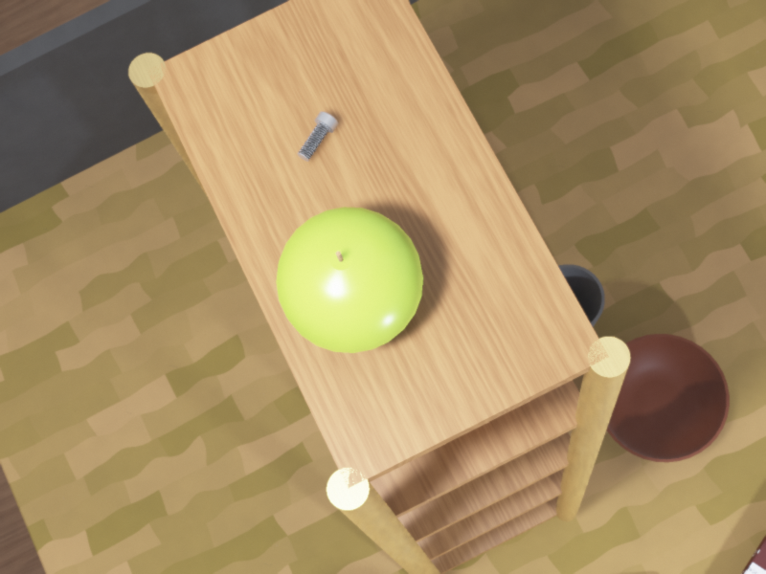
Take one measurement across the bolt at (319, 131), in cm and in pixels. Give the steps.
Real span ≈ 2.9 cm
Endpoints: (302, 158), (331, 114)
Span in the image = sqrt((331 - 302)^2 + (158 - 114)^2) = 53 px
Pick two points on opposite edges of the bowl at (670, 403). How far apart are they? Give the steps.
Real span ≈ 12.6 cm
Endpoints: (658, 461), (685, 339)
Span in the image = sqrt((685 - 658)^2 + (461 - 339)^2) = 125 px
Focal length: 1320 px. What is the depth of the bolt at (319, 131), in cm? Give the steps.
Depth = focal length * real span / span in the image = 1320 * 2.9 / 53 = 72.2 cm
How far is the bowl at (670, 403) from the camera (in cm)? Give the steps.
Depth = focal length * real span / span in the image = 1320 * 12.6 / 125 = 133.1 cm
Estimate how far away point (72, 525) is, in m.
1.370
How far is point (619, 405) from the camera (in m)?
1.340
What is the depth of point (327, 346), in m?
0.664
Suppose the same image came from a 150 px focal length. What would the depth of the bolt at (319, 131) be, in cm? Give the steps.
Depth = focal length * real span / span in the image = 150 * 2.9 / 53 = 8.2 cm
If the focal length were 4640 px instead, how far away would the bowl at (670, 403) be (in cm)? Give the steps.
Depth = focal length * real span / span in the image = 4640 * 12.6 / 125 = 467.7 cm
